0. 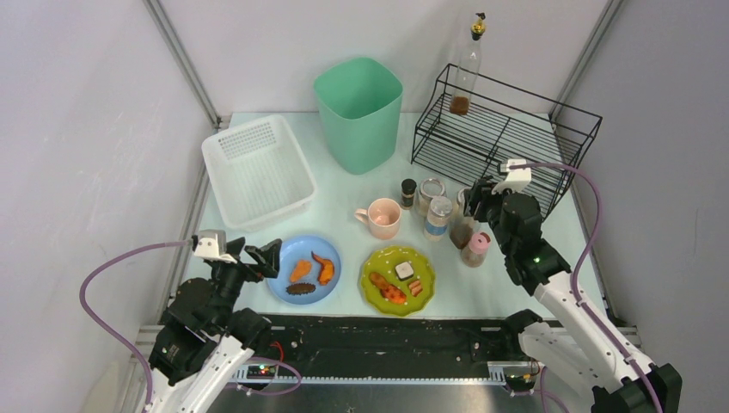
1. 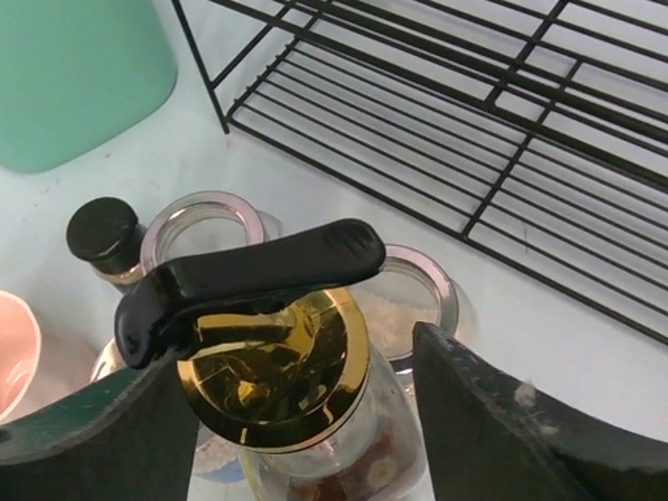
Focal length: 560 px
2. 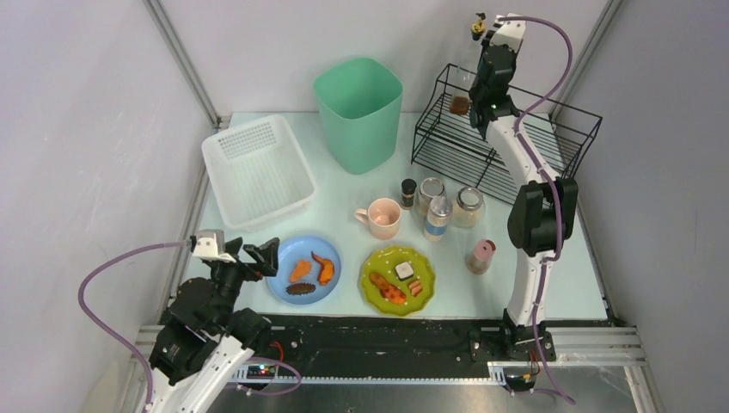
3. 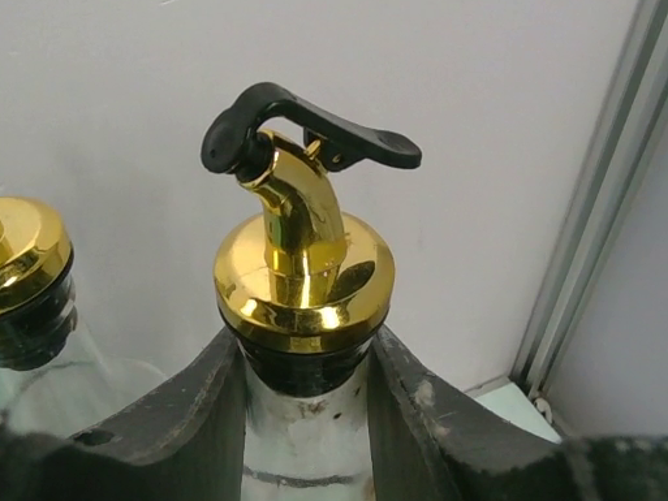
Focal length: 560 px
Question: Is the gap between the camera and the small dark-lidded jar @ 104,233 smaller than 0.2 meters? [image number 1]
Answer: No.

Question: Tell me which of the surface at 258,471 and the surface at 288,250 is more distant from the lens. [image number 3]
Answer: The surface at 258,471.

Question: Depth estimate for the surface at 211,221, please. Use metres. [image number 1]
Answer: 0.301 meters or so.

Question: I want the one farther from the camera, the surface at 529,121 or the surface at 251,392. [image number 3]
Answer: The farther one is the surface at 529,121.

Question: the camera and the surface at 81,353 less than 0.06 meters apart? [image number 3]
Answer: No.

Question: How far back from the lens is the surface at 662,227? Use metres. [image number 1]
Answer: About 0.383 meters.

